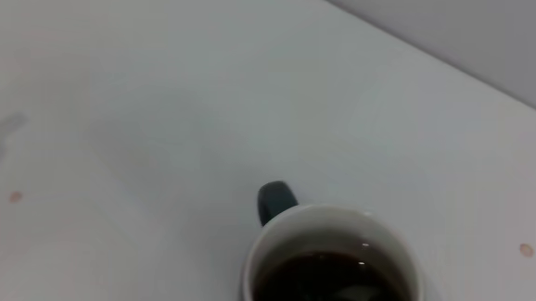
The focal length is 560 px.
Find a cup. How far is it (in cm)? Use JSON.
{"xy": [328, 216], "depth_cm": 29.2}
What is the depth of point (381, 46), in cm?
47.6
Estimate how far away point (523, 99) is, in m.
0.429
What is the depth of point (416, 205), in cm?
37.3
